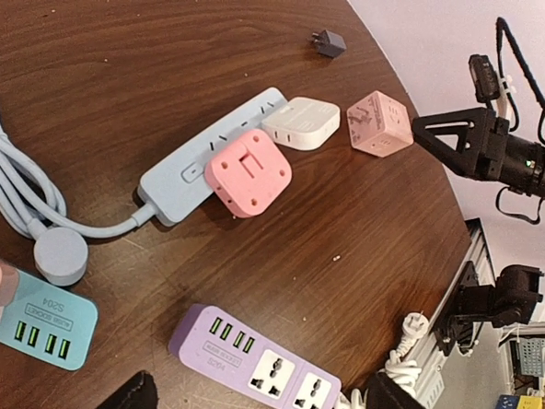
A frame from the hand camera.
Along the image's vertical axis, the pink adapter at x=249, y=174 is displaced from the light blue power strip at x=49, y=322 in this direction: up.
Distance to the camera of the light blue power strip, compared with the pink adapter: closer.
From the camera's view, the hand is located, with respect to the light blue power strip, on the right.
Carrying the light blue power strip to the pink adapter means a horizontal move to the right in the frame.
